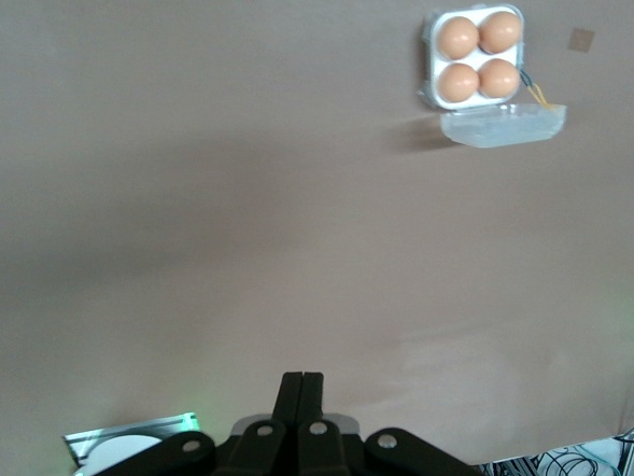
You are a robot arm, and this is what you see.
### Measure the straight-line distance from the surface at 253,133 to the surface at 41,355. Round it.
17 inches.

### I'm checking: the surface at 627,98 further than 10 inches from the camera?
Yes.

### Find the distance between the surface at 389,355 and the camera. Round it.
26 inches.

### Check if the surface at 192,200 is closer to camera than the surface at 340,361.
Yes.

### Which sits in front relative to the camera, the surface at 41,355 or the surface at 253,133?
The surface at 253,133.

